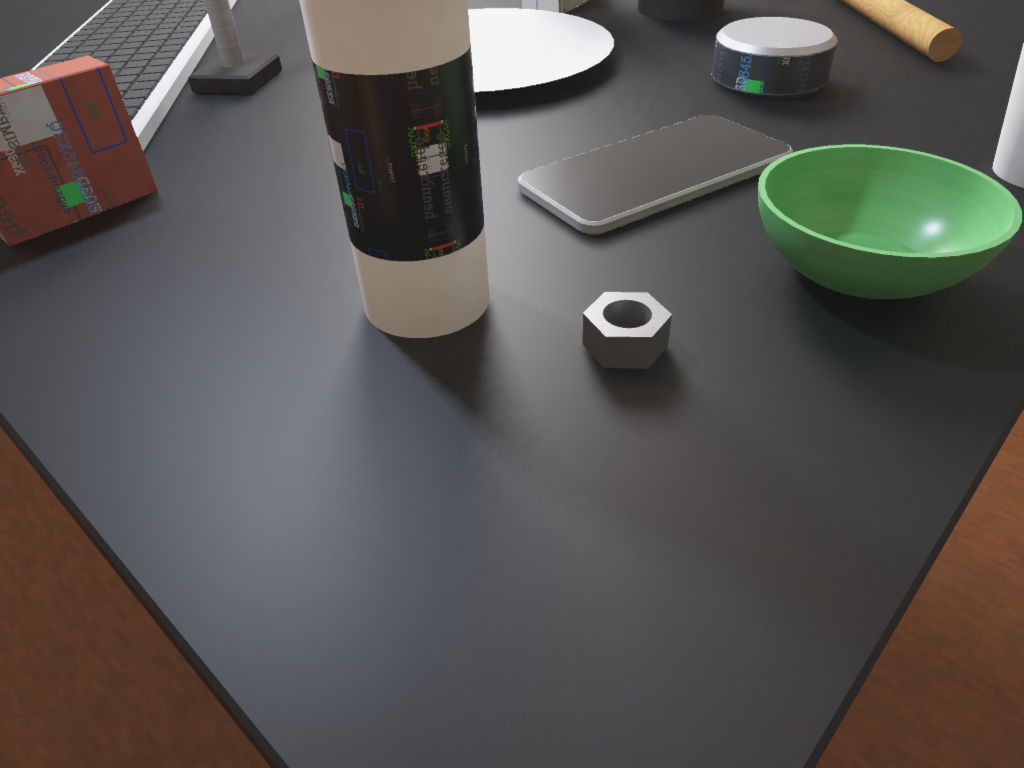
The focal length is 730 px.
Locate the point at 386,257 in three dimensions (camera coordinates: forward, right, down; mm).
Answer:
(303, -52, -53)

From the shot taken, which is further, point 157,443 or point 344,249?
point 344,249

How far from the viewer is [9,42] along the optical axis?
72.7cm

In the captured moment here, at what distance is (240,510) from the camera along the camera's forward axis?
0.257 m

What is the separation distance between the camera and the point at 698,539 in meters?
0.240

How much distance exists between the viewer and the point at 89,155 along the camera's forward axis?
1.370 feet

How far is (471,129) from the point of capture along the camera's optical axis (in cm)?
28.7

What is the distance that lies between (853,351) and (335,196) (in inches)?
11.80

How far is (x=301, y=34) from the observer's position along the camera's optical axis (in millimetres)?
705

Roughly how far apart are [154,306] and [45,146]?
0.424 feet

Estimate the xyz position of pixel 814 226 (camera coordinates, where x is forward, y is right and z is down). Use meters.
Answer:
(0.374, 0.155, -0.081)

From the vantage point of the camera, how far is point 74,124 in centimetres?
40.5

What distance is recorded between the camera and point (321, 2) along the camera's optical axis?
0.244m

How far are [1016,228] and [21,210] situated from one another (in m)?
0.493

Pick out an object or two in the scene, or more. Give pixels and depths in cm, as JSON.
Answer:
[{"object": "bowl", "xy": [884, 218], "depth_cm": 37.2}, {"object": "nut", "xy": [626, 341], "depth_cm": 29.7}]

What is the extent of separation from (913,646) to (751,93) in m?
0.894

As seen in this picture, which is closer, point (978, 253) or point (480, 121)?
point (978, 253)
